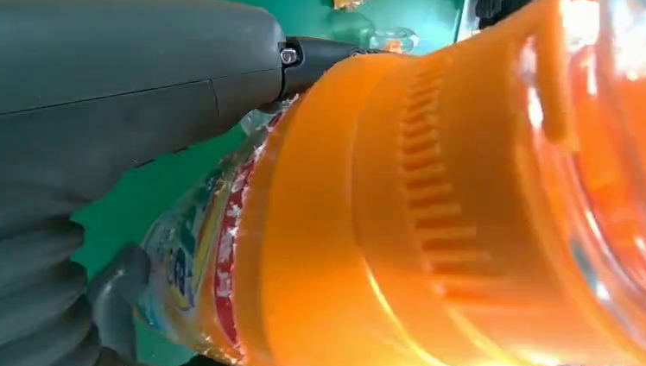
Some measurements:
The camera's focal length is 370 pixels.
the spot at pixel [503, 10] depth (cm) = 77
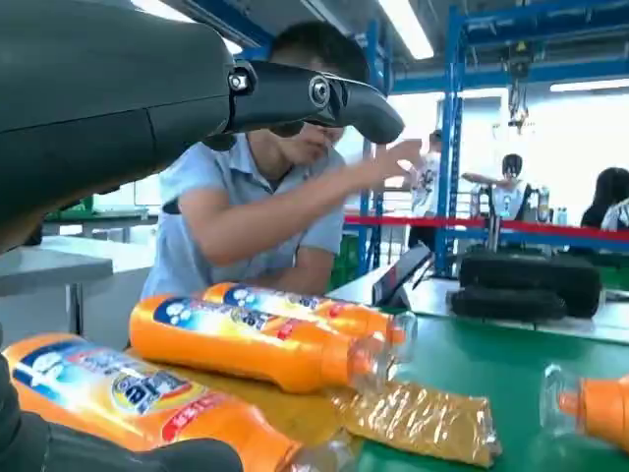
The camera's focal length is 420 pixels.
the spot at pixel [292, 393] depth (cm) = 43
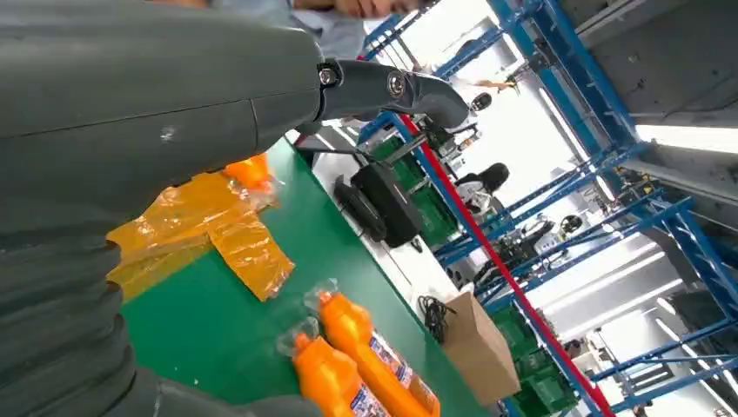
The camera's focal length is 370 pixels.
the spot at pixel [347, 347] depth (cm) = 52
